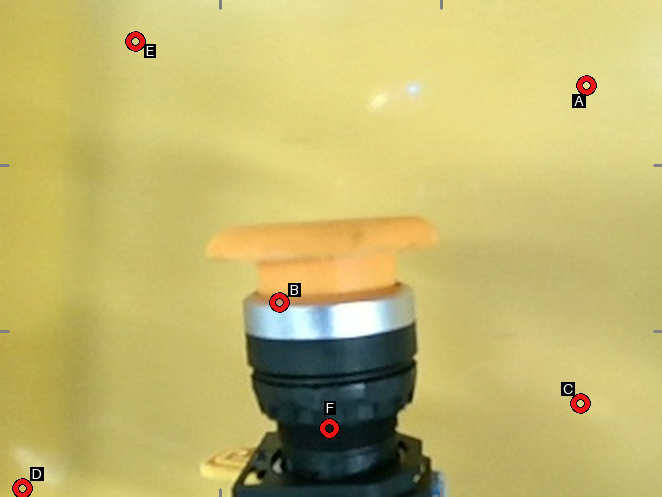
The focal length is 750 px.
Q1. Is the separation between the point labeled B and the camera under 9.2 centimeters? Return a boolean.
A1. false

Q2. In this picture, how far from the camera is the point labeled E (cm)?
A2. ~18.7 centimeters

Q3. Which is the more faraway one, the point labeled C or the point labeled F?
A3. the point labeled C

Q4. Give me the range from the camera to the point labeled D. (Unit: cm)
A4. ~20.6 centimeters

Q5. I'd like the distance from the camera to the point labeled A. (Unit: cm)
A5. ~17.6 centimeters

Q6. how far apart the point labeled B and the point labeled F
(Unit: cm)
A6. ~2.2 centimeters

